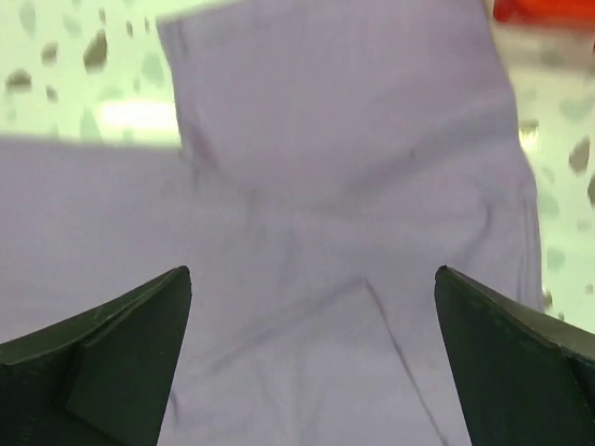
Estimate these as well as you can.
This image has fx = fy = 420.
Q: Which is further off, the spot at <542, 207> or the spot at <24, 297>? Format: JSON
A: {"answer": "spot at <24, 297>"}
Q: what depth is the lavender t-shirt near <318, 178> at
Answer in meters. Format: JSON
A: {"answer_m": 0.273}
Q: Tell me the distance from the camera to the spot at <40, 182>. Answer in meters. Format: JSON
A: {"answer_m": 0.296}
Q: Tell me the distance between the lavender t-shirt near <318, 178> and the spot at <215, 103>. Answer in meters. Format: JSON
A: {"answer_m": 0.082}
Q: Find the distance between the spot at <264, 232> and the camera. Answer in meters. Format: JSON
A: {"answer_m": 0.282}
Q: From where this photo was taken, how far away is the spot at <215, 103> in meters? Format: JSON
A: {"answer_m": 0.274}
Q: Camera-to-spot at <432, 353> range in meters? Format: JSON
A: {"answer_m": 0.280}
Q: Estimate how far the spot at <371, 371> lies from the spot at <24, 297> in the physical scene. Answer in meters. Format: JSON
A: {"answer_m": 0.254}
